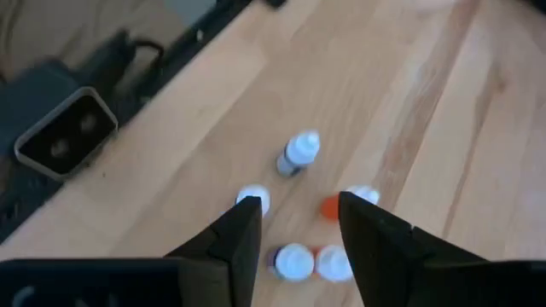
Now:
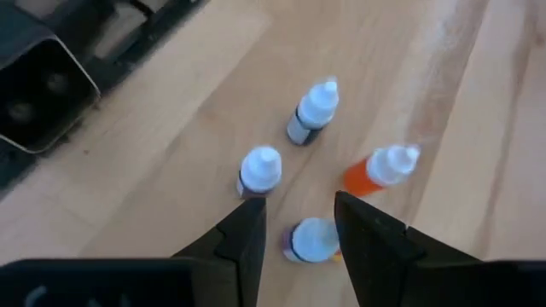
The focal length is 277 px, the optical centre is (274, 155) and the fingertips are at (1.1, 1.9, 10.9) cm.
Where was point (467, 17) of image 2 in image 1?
[441, 63]
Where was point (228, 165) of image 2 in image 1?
[225, 193]
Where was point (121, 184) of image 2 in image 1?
[134, 205]
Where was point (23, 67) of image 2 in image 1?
[66, 115]
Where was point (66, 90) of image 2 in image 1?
[94, 128]
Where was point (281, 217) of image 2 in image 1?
[268, 238]
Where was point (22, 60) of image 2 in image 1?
[67, 111]
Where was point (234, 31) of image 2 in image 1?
[234, 70]
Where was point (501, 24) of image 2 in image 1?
[470, 69]
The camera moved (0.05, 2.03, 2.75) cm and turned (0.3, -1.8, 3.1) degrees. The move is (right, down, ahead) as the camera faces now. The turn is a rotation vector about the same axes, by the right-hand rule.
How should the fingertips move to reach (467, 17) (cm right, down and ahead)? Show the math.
In image 1: (441, 63)
Lens distortion: small
Corrected for the turn = (441, 63) rotated by (-0.3, 1.8, -3.1) degrees = (447, 54)
Shift in y = 54 - 17 = 37 px
Pixels from centre = 54 - 155 = -101 px
Depth = (focal length * move down - pixels from centre * move ahead) / shift = (277 * 2.03 - (-101) * 2.75) / 37 = (562.31 - (-277.75)) / 37 = 840.06 / 37 = 22.7 cm
Right of the camera: about 16.0 cm
Down from the camera: about -11.4 cm
From the fingertips = (right, down, depth) - fingertips = (16.0, -11.4, 22.7) - (1.1, 1.9, 10.9) = (14.9, -13.3, 11.8) cm
Would closing now pinch that exact spot? no
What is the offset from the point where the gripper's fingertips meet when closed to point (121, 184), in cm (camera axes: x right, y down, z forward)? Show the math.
In image 1: (134, 205)
Lens distortion: small
Corrected for the turn = (134, 205) rotated by (-0.3, 1.8, -3.1) degrees = (148, 213)
Shift in y = 213 - 184 = 29 px
Pixels from centre = 213 - 155 = 58 px
Depth = (focal length * move down - pixels from centre * move ahead) / shift = (277 * 2.03 - 58 * 2.75) / 29 = (562.31 - 159.5) / 29 = 402.81 / 29 = 13.9 cm
Right of the camera = (x - centre x) * depth / focal length = (121 - 274) * 13.9 / 277 = -7.7 cm
Down from the camera = (y - centre y) * depth / focal length = (184 - 155) * 13.9 / 277 = 1.5 cm
From the fingertips = (right, down, depth) - fingertips = (-7.7, 1.5, 13.9) - (1.1, 1.9, 10.9) = (-8.8, -0.4, 3.0) cm
Would closing now pinch that exact spot? no
